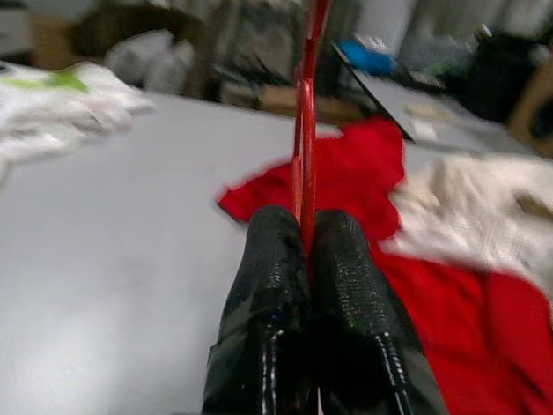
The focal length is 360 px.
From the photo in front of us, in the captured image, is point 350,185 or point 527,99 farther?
point 527,99

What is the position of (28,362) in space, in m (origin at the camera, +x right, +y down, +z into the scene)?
(-0.145, 0.091, 0.211)

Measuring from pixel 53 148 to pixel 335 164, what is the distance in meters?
0.339

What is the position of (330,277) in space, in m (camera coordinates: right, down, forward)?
(0.010, 0.013, 0.066)

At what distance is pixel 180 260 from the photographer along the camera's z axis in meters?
0.311

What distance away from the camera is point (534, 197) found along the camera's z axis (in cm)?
35.6

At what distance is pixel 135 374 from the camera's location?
0.217 meters

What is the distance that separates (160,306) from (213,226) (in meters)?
0.116

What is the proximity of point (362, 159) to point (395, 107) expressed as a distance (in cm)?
68.0

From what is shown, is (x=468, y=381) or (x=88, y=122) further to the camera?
(x=88, y=122)

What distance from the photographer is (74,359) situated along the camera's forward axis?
218mm

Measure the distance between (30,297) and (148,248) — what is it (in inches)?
3.63

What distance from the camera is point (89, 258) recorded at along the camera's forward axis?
0.956ft

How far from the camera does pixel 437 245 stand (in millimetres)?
305

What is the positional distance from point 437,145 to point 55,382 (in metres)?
0.767

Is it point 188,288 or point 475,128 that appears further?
point 475,128

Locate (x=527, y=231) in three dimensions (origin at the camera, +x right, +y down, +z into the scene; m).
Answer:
(0.219, 0.021, 0.313)

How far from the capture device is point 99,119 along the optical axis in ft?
1.626

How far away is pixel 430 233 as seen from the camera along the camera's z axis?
0.335 metres

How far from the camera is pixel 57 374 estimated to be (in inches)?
8.20

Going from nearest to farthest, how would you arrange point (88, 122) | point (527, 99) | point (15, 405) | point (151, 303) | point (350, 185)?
point (15, 405)
point (151, 303)
point (350, 185)
point (88, 122)
point (527, 99)

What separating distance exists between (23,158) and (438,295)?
44.5 centimetres

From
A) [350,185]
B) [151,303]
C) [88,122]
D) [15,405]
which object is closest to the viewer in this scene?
[15,405]
